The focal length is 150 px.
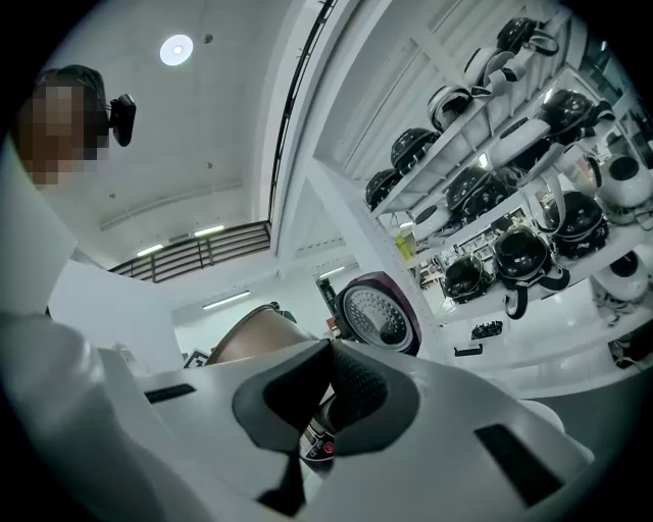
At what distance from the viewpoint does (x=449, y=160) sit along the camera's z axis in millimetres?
760

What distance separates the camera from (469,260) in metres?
0.899

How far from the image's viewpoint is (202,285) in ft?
9.110

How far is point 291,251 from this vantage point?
3.081 m

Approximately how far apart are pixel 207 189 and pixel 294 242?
4.012 meters

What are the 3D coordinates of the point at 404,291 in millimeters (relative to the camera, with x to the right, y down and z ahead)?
(499, 166, 974)

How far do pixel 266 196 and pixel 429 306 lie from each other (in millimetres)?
4895

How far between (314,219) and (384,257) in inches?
82.71

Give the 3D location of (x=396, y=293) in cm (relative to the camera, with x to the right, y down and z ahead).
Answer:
(15.3, 6.2, 34.0)

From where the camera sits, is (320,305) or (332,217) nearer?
(332,217)

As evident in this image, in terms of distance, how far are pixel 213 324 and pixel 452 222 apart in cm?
496.2

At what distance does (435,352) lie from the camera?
0.874 m

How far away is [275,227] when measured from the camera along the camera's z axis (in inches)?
100.81

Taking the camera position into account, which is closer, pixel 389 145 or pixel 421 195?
pixel 421 195

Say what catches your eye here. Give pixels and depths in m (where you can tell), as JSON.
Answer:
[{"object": "lid", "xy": [379, 318], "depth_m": 0.426}, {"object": "pot", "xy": [250, 335]}]

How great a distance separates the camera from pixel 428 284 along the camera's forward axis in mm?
5446

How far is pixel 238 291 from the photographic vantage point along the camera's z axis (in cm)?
394.3

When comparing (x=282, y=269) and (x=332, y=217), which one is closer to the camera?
(x=332, y=217)
